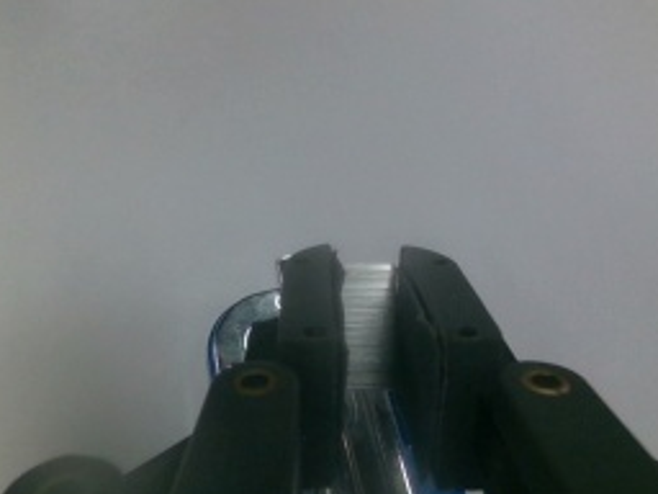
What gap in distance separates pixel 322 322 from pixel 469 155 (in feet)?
0.449

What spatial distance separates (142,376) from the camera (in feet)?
0.509

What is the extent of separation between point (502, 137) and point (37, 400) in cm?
17.4

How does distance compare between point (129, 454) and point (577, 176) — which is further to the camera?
point (577, 176)

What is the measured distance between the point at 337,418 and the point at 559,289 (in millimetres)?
121

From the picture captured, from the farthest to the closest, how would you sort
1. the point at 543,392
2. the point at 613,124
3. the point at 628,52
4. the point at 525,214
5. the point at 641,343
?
the point at 628,52, the point at 613,124, the point at 525,214, the point at 641,343, the point at 543,392

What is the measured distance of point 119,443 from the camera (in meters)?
0.146

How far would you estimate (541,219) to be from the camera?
18.7cm

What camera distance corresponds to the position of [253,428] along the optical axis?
0.203ft

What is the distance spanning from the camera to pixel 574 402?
66 mm

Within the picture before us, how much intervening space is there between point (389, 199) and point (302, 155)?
35mm

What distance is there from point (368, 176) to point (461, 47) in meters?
0.077

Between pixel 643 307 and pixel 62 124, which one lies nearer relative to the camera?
pixel 643 307

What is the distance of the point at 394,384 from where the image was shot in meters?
0.096

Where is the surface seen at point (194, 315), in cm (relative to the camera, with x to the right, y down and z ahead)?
(-4.0, 2.0, 16.5)

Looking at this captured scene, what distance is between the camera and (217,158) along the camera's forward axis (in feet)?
0.641

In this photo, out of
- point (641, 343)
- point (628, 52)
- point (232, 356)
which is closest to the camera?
point (232, 356)

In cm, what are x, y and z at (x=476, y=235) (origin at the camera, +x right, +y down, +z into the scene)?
(4.8, -0.4, 18.3)

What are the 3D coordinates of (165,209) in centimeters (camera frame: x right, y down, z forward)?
(-5.4, -1.2, 18.4)

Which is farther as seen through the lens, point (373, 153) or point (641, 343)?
point (373, 153)

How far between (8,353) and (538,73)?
21.0 cm

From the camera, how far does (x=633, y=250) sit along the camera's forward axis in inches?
7.17

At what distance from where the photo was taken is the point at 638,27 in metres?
0.237
